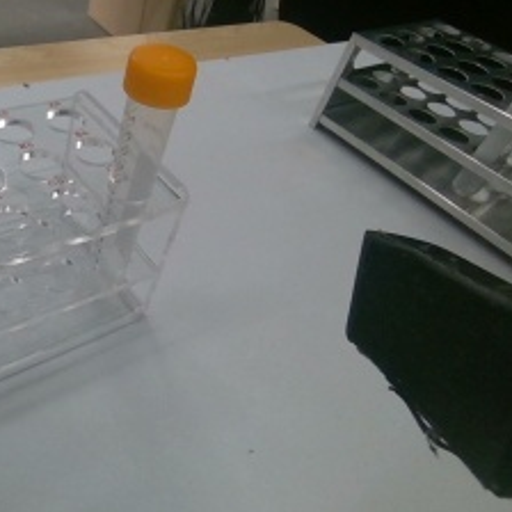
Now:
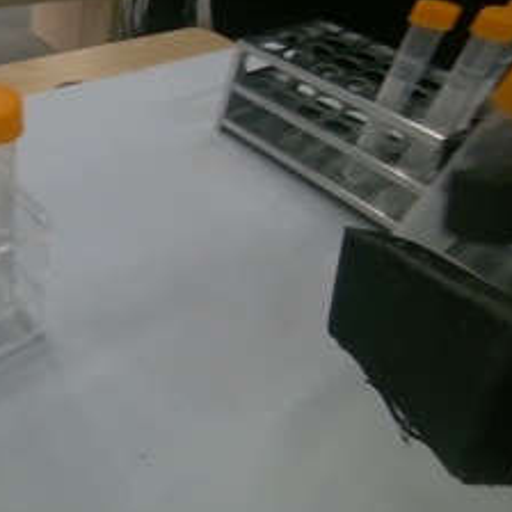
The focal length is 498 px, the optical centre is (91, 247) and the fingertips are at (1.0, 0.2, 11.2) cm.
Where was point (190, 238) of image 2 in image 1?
[288, 235]
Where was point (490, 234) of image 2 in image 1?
out of view
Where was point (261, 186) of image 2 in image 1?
[359, 188]
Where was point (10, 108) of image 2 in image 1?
[186, 72]
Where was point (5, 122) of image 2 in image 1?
[179, 85]
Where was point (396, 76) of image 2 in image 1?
out of view
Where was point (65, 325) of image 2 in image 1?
[168, 309]
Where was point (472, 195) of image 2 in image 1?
out of view
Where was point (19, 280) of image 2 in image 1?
[134, 257]
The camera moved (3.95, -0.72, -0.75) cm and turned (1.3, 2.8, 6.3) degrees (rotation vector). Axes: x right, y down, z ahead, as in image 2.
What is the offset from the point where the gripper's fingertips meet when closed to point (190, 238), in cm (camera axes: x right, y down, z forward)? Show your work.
Match in image 1: (288, 235)
Lens distortion: small
With the camera's turn undone = (288, 235) rotated by (-1.3, -2.8, -6.3) degrees = (258, 227)
Disparity in x = 258 - 190 = 68 px
Pixels from centre = 258 - 91 = 167 px
Depth = (focal length × move right - pixels from centre × move ahead) / disparity = (498 × 3.95 - 167 × (-0.75)) / 68 = (1967.1 - (-125.25)) / 68 = 2092.35 / 68 = 30.8 cm
Right of the camera = (x - centre x) × depth / focal length = (190 - 91) × 30.8 / 498 = 6.1 cm
Down from the camera = (y - centre y) × depth / focal length = (238 - 247) × 30.8 / 498 = -0.6 cm
From the fingertips = (right, down, depth) - fingertips = (6.1, -0.6, 30.8) - (1.0, 0.2, 11.2) = (5.1, -0.8, 19.6) cm
Between the fingers? no
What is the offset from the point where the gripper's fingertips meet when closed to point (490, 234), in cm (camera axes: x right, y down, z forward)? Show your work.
Match in image 1: out of view, so can't triangulate
Estimated depth ≈ 14.1 cm
Right of the camera = (x - centre x) × depth / focal length = (490 - 91) × 14.1 / 498 = 11.3 cm
Down from the camera = (y - centre y) × depth / focal length = (234 - 247) × 14.1 / 498 = -0.4 cm
From the fingertips = (right, down, depth) - fingertips = (11.3, -0.4, 14.1) - (1.0, 0.2, 11.2) = (10.3, -0.6, 2.9) cm
Between the fingers? no
